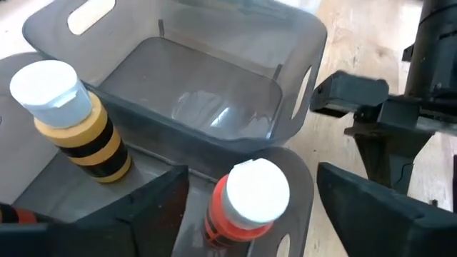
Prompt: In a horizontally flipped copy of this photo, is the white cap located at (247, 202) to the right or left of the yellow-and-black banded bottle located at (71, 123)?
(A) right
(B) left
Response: (B)

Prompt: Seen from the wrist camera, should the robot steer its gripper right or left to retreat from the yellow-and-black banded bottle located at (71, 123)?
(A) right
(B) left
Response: (A)

